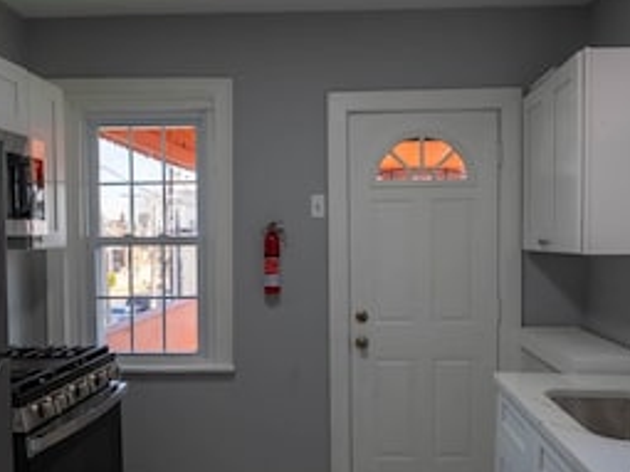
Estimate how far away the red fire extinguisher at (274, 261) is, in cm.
319.6
